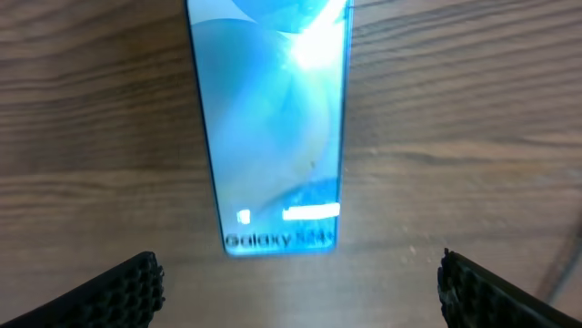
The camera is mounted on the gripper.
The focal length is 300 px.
**gripper to the phone seen at 269,44 move?? left right up down fwd back
A rough figure will do.**
0.01 m left, 0.06 m up and 0.08 m forward

